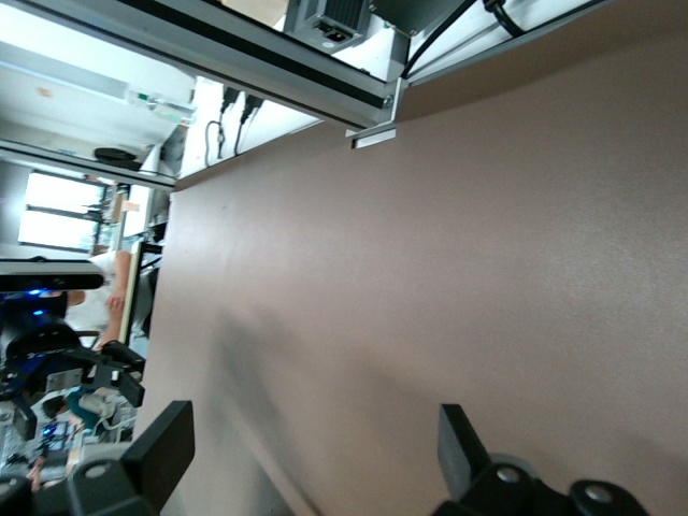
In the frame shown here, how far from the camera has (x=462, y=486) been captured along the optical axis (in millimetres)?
117

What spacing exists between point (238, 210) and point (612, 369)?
64.5 cm

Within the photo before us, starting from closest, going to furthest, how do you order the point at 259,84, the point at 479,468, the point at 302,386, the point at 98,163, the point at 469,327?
the point at 479,468 < the point at 469,327 < the point at 259,84 < the point at 302,386 < the point at 98,163

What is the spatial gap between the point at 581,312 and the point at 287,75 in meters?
0.26

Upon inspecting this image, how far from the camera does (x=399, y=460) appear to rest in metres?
0.30

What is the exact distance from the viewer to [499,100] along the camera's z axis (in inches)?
10.72

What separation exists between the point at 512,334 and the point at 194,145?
1180 mm

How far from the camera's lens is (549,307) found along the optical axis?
22.2 cm

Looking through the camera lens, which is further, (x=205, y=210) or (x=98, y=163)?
(x=98, y=163)

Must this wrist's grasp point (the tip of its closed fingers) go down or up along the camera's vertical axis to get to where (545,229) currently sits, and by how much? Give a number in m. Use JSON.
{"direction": "up", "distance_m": 0.077}

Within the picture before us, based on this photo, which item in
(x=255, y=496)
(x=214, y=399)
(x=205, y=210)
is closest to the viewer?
(x=255, y=496)

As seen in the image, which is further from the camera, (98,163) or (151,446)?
(98,163)

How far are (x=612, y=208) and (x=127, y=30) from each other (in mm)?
302

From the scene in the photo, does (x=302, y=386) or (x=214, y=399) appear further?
(x=214, y=399)

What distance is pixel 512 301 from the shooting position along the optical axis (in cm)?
24.2

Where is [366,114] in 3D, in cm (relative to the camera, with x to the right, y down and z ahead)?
(1.7, -13.0, 37.0)

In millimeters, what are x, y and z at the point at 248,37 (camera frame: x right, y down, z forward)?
(-72, -163, 302)

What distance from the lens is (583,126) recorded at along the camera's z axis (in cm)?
22.1

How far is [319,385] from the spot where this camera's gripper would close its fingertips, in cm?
25.6

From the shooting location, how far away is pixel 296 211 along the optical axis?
52.2 cm

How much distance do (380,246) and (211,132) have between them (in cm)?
82.0

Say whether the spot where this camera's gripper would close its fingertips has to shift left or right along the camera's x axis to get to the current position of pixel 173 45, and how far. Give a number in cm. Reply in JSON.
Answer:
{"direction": "left", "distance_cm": 10.6}

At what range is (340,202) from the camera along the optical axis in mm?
432

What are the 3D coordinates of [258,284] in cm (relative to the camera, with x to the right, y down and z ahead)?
(-12.6, 3.5, 59.5)

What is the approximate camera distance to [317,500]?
38.3 centimetres

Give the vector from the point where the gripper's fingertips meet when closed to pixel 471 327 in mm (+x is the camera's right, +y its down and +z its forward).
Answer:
(90, -17, 101)

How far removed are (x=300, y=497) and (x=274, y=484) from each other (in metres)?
0.06
